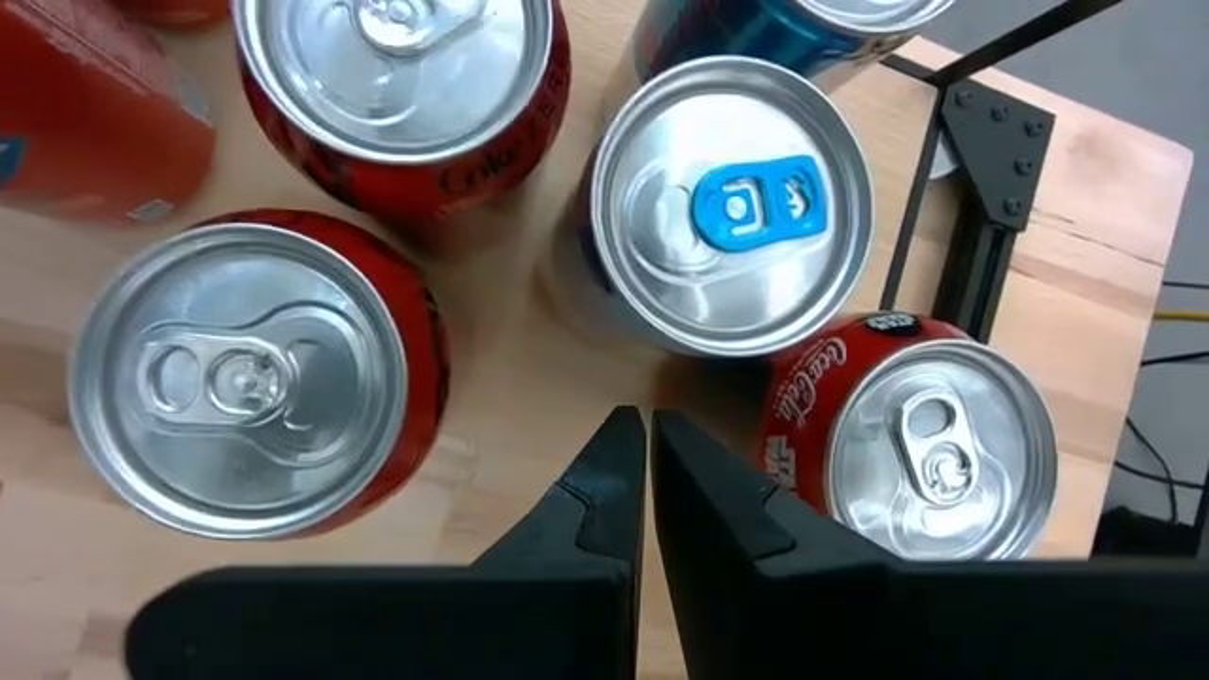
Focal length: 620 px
Q1. As the camera sees it, on which side, left or right, is the red beverage can near (257,390) free to be touched without a sideways swipe also catching the Coca-Cola can near (909,442)?
A1. left

Q2. If the photo is revealed on screen with a downward wipe, which of the red beverage can near (257,390) or the blue-topped can near (715,233) shows up first?
A2. the blue-topped can

Q3. To slip past the Coca-Cola can near (909,442) without contact, should the gripper travel along the left or right part of the frame?
A3. left

Q4. From the camera's viewpoint, on which side of the blue-topped can near (715,233) is the red beverage can near (257,390) not located: left or right?
A4. right

